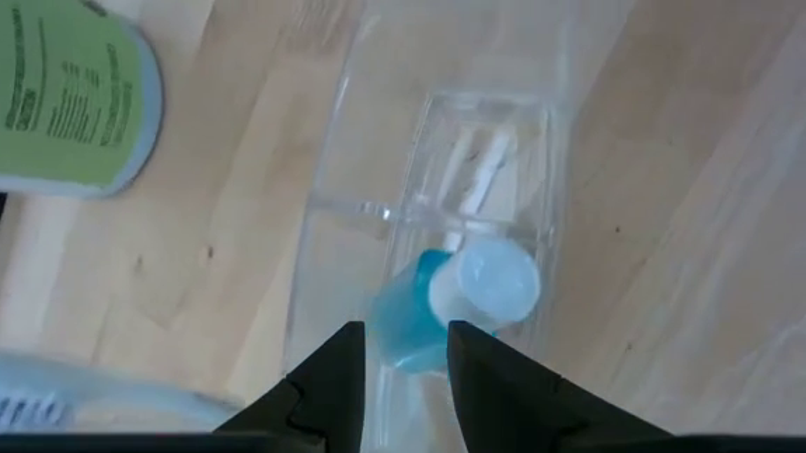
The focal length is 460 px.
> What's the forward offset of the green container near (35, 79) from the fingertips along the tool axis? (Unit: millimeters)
roughly 98 mm
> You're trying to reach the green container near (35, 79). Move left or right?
left
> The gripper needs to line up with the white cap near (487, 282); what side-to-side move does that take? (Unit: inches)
right 0.9 in
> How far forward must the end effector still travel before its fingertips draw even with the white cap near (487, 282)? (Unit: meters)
roughly 0.013 m
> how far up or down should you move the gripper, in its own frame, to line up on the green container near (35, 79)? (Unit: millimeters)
up 61 mm
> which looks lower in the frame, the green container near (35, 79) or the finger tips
the finger tips
